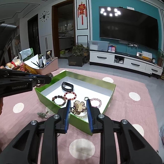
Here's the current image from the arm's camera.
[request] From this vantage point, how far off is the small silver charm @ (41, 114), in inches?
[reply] 9.6 inches
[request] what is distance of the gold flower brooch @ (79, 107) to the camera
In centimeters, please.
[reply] 11.8 centimeters
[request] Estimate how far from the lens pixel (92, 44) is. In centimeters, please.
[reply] 165.9 centimeters
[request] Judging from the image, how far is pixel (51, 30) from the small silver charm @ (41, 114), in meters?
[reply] 2.865 meters
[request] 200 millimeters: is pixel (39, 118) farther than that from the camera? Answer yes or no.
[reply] yes
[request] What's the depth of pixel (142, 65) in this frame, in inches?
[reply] 55.1 inches
